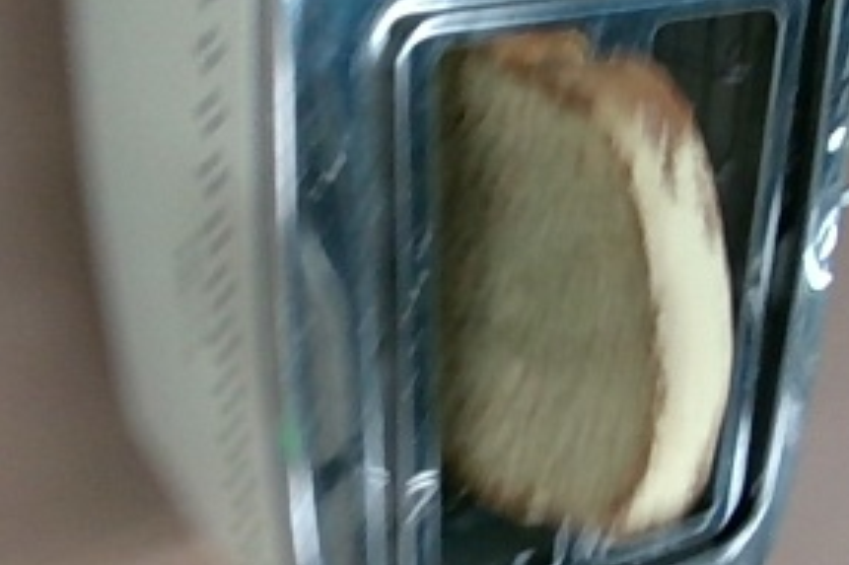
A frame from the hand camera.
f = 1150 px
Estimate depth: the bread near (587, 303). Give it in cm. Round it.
22 centimetres

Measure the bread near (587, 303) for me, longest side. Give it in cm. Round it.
10 centimetres

